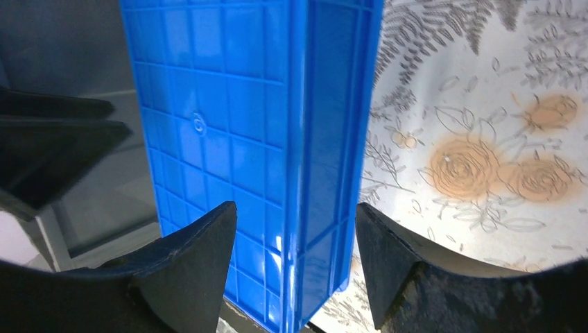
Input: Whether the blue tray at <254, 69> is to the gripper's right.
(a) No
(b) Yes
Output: (a)
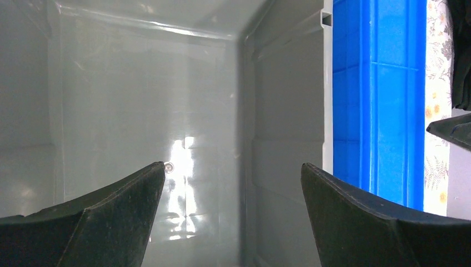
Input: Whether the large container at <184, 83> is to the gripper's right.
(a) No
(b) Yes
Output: (a)
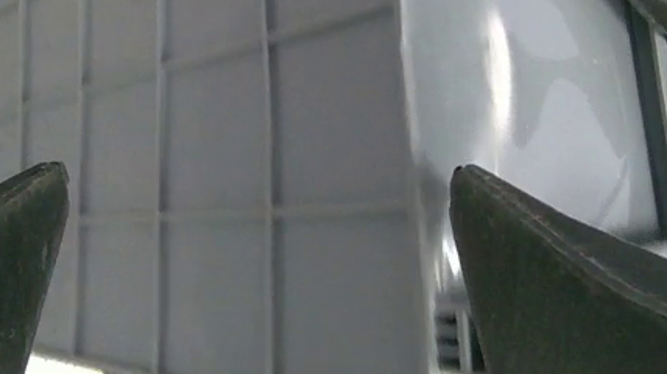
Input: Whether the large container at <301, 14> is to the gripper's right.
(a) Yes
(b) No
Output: (a)
